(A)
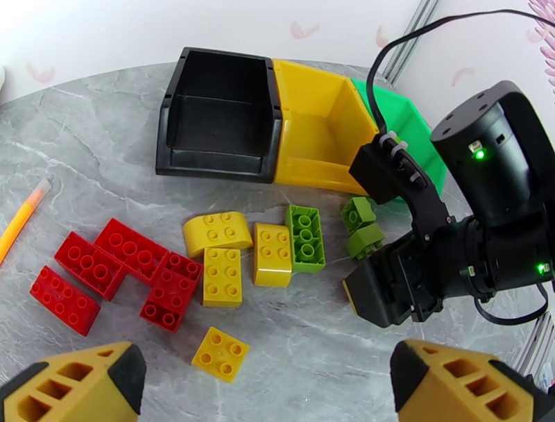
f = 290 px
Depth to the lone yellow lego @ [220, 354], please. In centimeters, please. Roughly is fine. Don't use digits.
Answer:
Nineteen centimetres
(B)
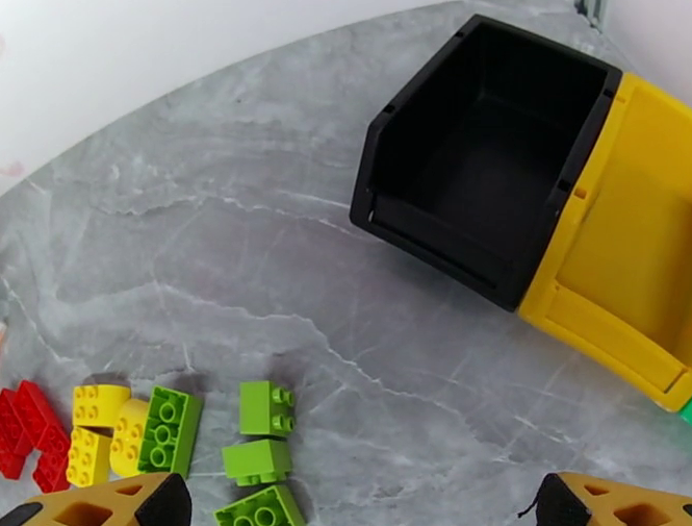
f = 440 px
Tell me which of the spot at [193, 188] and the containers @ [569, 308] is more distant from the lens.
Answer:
The spot at [193, 188]
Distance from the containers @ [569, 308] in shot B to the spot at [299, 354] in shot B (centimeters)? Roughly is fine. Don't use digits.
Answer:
Seventeen centimetres
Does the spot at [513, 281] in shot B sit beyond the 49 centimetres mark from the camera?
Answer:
Nope
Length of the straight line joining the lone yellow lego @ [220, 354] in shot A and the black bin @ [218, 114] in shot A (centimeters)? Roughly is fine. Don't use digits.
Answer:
Thirty centimetres
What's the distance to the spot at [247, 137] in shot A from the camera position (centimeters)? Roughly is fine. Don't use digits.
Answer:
Thirty-six centimetres
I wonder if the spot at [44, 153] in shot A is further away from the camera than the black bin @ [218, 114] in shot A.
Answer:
Nope
